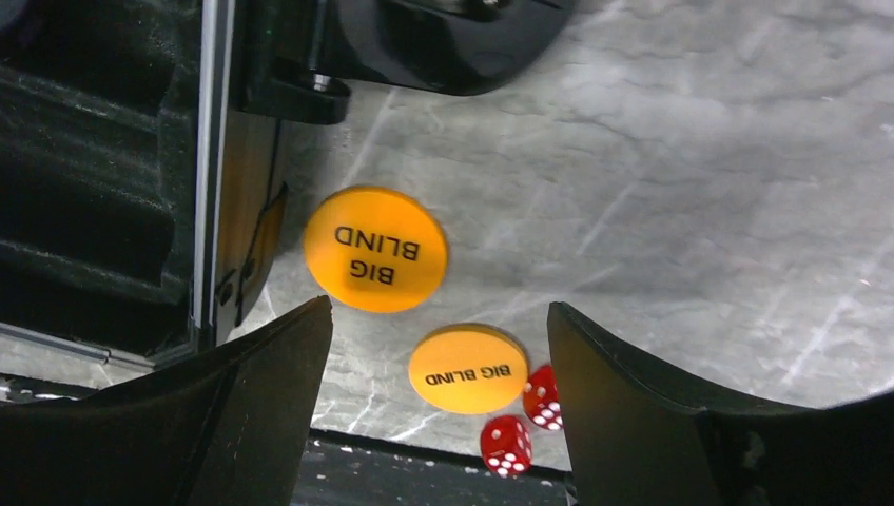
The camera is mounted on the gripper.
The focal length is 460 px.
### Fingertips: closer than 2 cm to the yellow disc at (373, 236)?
no

